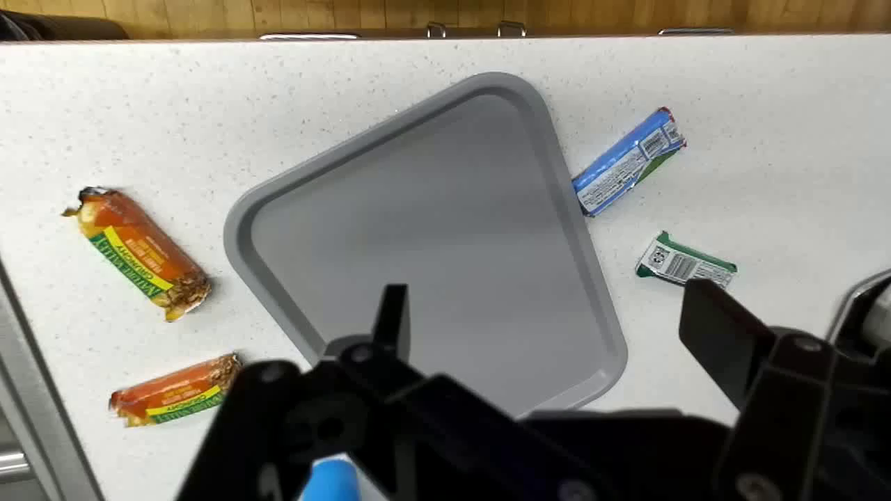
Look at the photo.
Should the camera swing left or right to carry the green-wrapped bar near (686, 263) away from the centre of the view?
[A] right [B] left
B
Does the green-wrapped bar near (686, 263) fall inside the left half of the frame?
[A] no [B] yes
A
